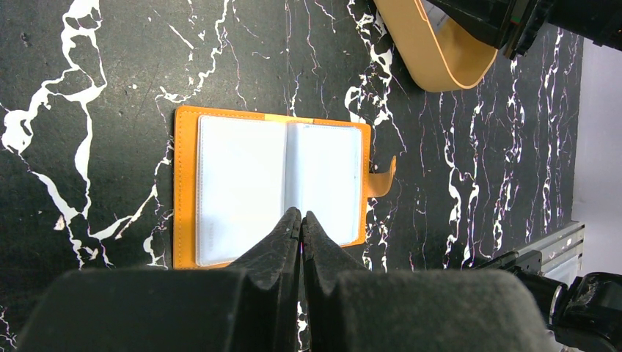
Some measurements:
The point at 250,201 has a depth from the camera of 0.213 metres.
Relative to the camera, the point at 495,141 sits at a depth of 0.403 metres.
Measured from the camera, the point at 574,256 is 0.598 metres away.
